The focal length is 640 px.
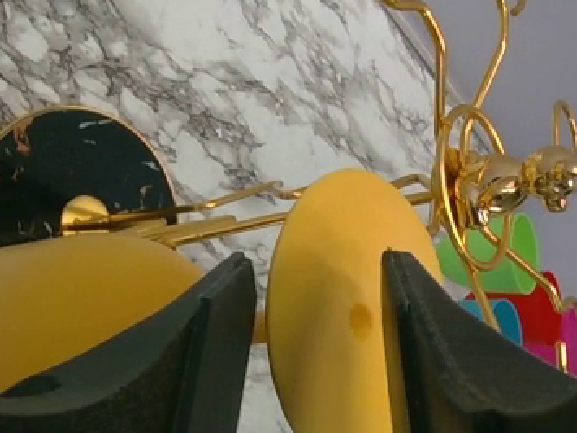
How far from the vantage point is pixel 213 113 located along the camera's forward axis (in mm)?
546

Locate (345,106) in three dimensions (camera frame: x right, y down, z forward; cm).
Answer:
(6.4, -12.2, 70.1)

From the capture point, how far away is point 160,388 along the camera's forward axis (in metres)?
0.074

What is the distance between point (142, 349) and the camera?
0.090m

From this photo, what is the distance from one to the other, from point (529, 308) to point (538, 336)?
4.7cm

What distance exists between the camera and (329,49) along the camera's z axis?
2.256 ft

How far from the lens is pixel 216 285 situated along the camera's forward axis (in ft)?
0.387

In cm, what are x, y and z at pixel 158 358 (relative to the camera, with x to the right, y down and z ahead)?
(-1.7, 1.9, 8.7)

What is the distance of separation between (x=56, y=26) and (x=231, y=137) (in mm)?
174

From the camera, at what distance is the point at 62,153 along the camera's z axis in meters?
0.414

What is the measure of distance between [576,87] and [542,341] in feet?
1.308

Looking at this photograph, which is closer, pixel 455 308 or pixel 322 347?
pixel 455 308

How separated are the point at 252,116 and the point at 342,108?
14.9cm

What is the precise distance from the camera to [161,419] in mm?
71

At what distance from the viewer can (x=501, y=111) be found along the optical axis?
974 mm

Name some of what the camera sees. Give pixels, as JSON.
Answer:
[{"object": "glass", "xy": [49, 311]}]

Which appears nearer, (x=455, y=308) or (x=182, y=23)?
(x=455, y=308)

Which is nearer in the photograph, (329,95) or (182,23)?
(182,23)
